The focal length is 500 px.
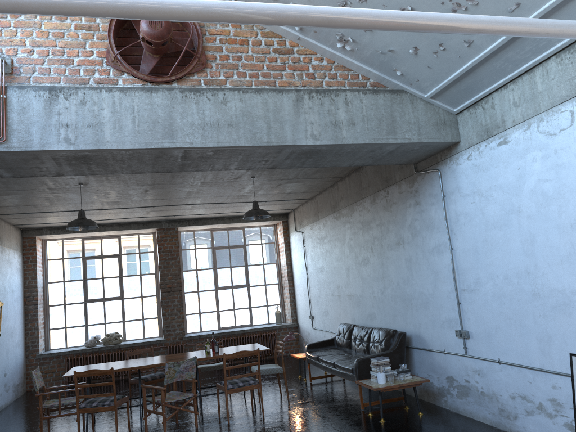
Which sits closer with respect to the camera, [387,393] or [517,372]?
[517,372]

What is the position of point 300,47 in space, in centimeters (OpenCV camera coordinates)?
(14, -200, 593)

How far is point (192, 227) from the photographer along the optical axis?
13638mm

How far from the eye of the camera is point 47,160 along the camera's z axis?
17.3 ft

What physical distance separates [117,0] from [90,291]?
12.5 metres

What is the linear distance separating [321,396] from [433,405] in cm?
200

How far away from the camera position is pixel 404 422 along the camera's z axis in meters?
6.40

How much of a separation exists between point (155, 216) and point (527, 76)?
9443 millimetres

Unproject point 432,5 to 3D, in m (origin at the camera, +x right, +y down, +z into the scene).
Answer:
(1.35, -1.96, 4.66)

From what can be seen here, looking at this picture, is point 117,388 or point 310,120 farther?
point 117,388

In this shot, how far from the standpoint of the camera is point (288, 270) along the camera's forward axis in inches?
549

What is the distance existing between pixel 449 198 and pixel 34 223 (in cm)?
954

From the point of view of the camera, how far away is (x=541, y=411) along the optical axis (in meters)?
5.12

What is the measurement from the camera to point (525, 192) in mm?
5168

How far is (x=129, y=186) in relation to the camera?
8897 millimetres

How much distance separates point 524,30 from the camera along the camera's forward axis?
2.60 meters

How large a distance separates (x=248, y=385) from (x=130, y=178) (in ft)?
12.7

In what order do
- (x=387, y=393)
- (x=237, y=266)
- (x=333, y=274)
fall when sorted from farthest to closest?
1. (x=237, y=266)
2. (x=333, y=274)
3. (x=387, y=393)

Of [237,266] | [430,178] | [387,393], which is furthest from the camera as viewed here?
[237,266]

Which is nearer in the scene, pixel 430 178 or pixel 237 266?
pixel 430 178

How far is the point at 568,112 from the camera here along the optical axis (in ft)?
15.0

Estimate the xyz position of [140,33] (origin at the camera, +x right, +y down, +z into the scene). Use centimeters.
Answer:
(-156, -194, 529)

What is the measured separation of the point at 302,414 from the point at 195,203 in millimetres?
5514
